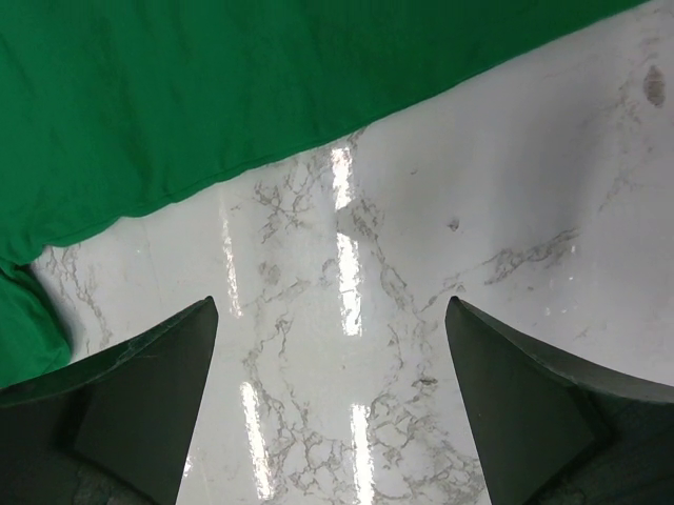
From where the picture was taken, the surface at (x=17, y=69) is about 0.228 metres away.
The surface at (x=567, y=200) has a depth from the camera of 0.156 metres.
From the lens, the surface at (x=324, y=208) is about 0.193 metres away.
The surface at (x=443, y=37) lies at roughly 0.152 metres from the camera.
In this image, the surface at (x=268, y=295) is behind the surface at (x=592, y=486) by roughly 0.153 metres.
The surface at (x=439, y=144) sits 0.166 metres from the camera.
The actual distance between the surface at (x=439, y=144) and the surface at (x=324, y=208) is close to 0.059 metres.
